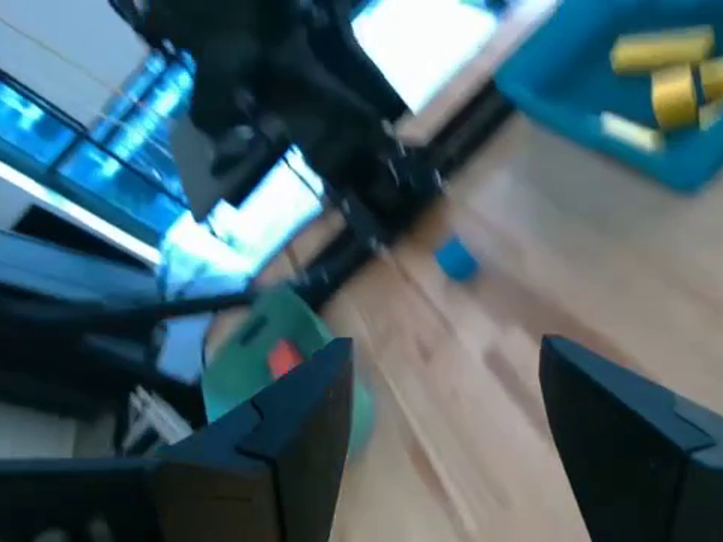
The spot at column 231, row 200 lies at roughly 0.939 meters from the camera.
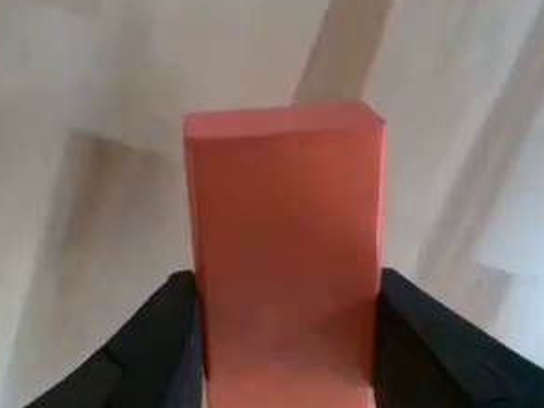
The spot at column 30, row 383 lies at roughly 0.148 meters from the camera.
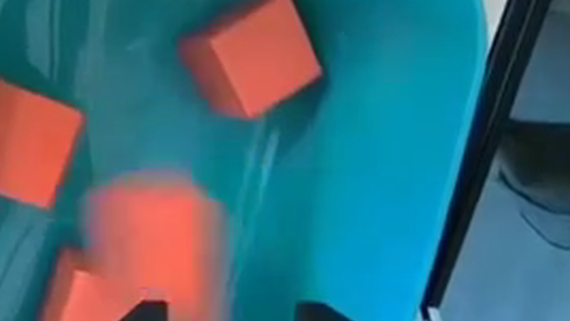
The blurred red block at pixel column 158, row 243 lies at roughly 0.243 meters from the camera.
